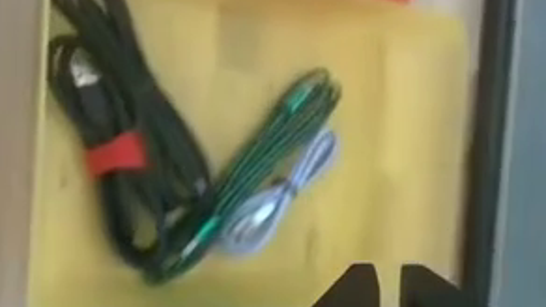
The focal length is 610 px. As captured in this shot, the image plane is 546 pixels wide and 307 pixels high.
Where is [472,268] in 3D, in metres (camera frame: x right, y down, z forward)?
(0.164, 0.094, 0.481)

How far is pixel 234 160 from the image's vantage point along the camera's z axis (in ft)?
1.272

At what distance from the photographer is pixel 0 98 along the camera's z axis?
33.1 cm

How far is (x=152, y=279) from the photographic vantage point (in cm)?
35.0

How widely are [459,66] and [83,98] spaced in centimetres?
23.2

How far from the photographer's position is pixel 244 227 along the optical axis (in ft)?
1.232

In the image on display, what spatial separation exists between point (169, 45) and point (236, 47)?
0.043 meters

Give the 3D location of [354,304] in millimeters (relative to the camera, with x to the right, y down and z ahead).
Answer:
(12, 21, 85)

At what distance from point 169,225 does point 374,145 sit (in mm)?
168

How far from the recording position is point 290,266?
1.355 ft

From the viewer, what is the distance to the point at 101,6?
322 mm

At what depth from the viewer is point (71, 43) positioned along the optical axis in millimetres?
327

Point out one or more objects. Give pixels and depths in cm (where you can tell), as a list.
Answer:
- red tie [116, 158]
- yellow bin [432, 143]: 41.2 cm
- green braided cable [275, 160]

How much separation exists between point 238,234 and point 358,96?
0.135m

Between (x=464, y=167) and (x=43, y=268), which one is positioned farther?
(x=464, y=167)

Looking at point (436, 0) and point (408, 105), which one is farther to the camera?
point (436, 0)

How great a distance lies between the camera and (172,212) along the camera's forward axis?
355 mm

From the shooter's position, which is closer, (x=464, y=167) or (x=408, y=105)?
(x=408, y=105)
